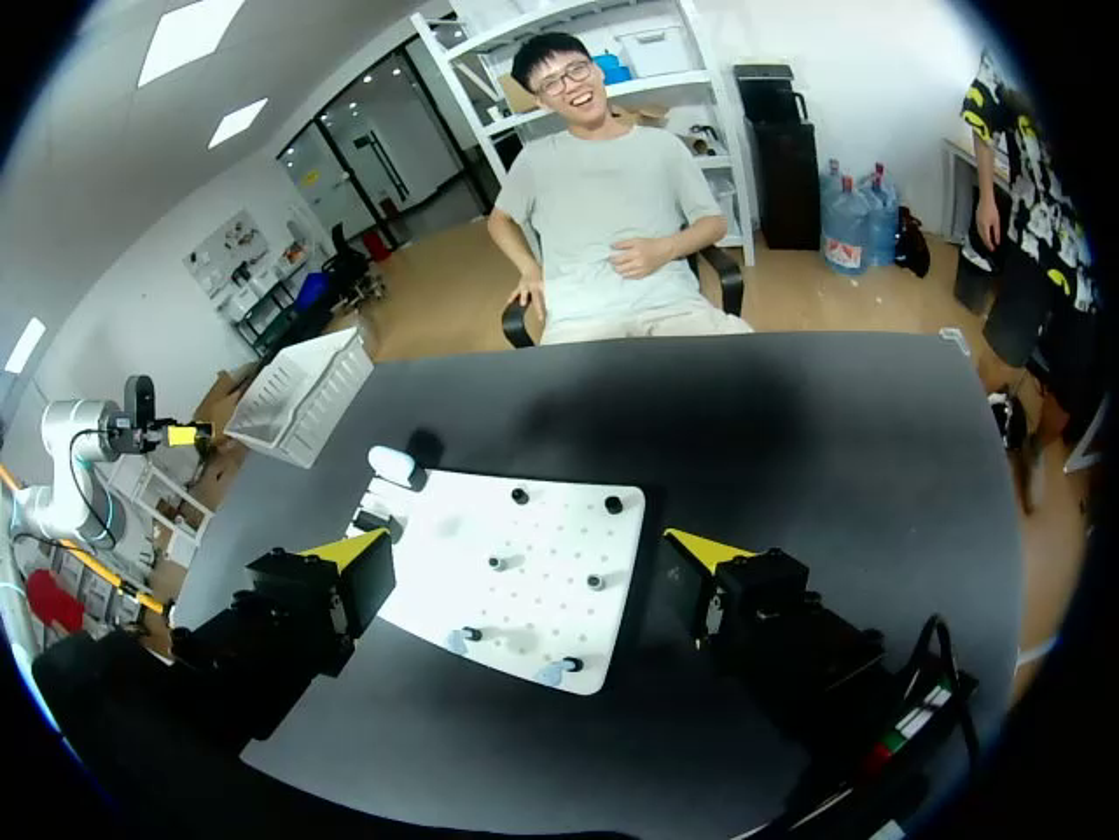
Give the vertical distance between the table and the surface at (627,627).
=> Approx. 0.000 metres.
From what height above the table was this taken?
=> Approx. 0.260 metres.
